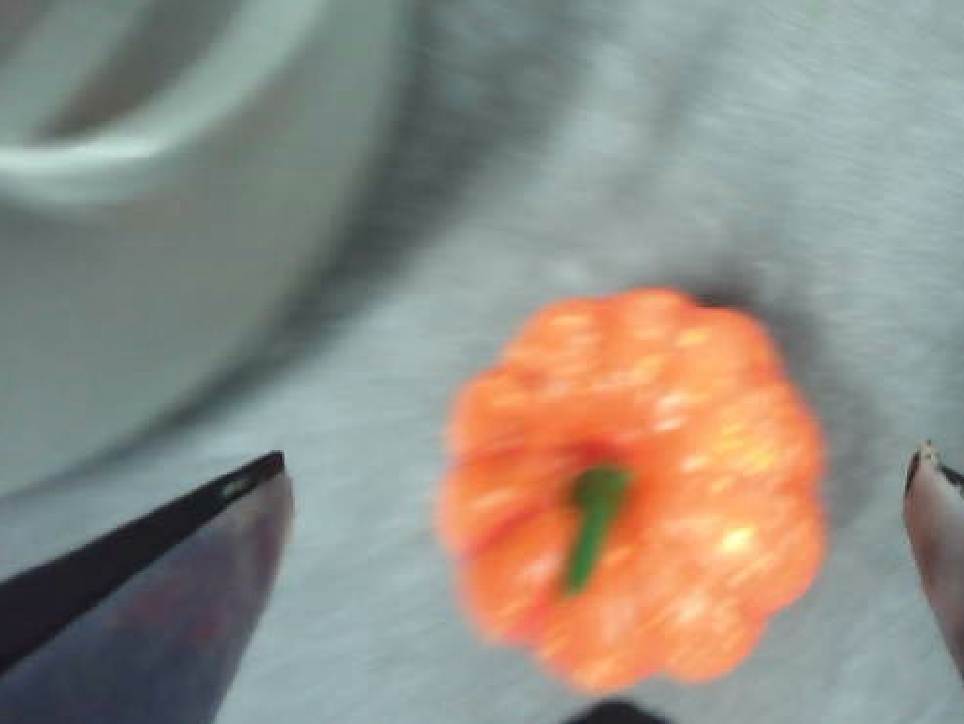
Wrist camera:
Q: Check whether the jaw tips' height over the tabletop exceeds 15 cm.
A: No
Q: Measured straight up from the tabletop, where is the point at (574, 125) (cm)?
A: 0.0
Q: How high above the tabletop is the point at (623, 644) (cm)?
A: 4.8
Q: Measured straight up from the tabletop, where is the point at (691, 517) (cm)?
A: 5.3
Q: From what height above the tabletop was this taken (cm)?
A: 22.3
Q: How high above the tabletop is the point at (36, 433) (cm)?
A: 5.0
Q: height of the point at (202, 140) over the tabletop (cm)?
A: 11.7
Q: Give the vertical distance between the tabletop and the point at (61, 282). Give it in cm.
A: 8.6
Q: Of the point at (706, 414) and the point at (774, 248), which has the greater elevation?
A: point at (706, 414)
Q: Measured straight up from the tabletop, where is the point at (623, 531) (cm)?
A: 5.3
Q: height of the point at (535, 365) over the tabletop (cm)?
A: 4.8
